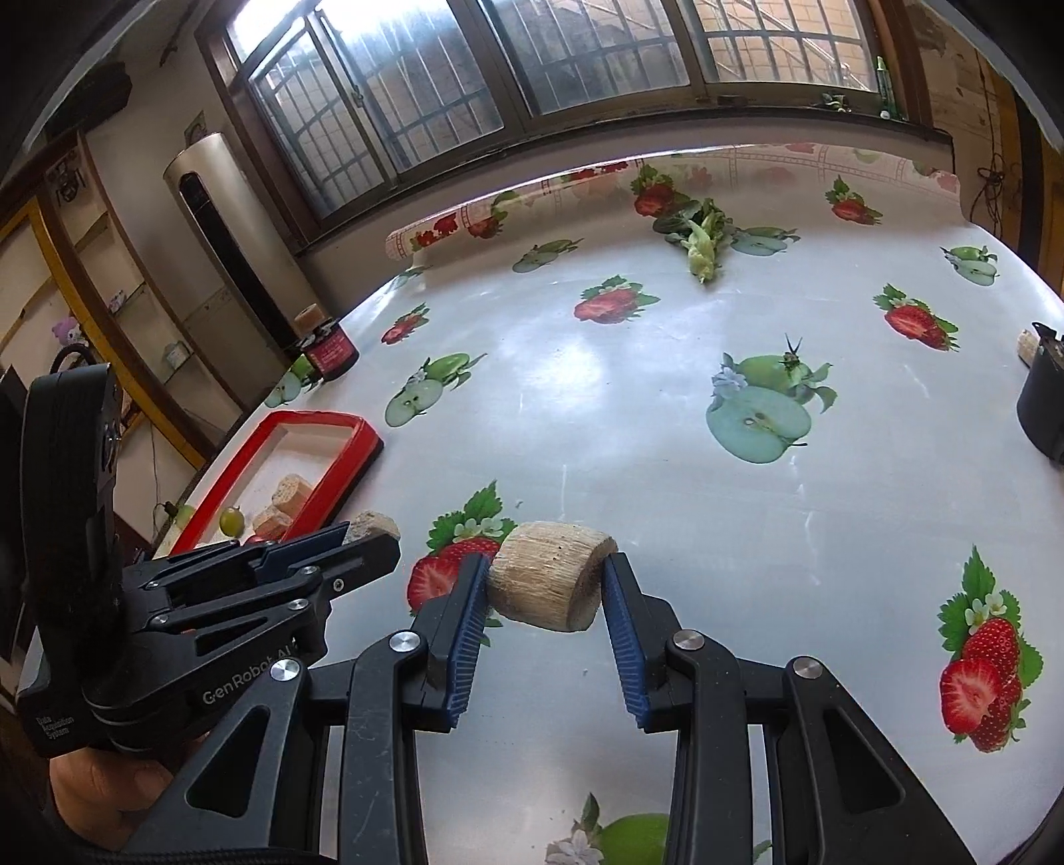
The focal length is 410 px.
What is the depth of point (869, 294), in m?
0.236
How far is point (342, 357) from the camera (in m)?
0.440
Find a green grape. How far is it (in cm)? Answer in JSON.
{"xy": [231, 521], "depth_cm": 29.3}
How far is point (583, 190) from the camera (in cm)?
47.3
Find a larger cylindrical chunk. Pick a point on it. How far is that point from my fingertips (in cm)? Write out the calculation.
Where the fingertips would meet: pixel (546, 571), depth ≈ 12.9 cm
Larger cylindrical chunk: pixel (552, 576), depth ≈ 11.0 cm
Forward = object depth − fingertip depth = 11.0 − 12.9 = -1.9 cm
Right of the fingertips ≈ 0.2 cm
Down from the fingertips ≈ -0.4 cm
Total distance = √(forward² + right² + down²) = √((-1.9)² + 0.2² + (-0.4)²) = 2.0 cm
